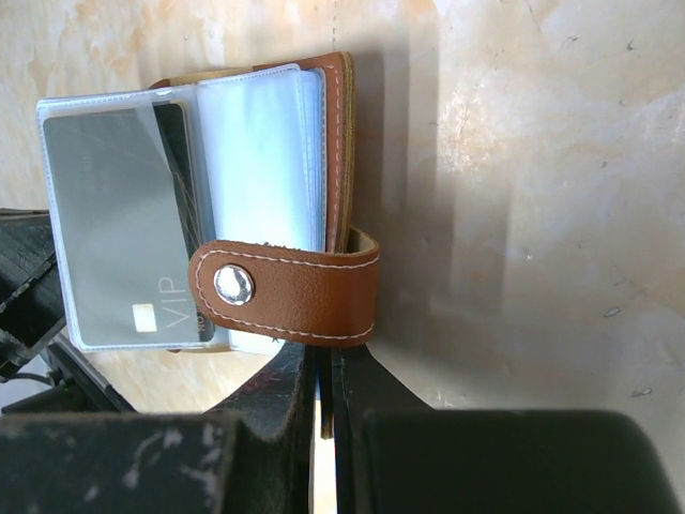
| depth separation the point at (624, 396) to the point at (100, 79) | 143 mm |
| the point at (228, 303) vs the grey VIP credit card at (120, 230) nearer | The point at (228, 303) |
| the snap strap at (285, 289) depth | 101 mm |
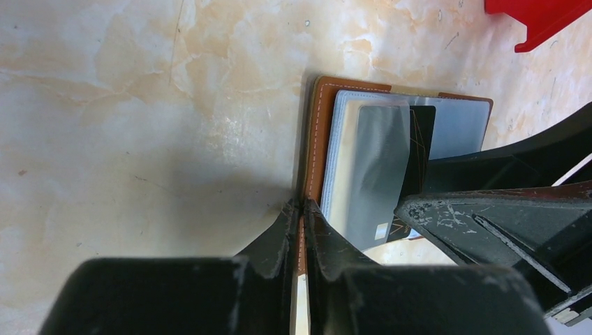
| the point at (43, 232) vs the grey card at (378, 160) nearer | The point at (43, 232) |
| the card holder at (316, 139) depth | 143 mm |
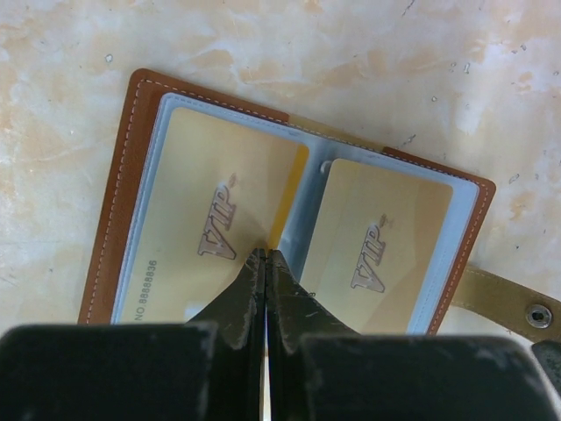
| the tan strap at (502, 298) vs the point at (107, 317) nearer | The point at (107, 317) |
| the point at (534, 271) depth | 201 mm |
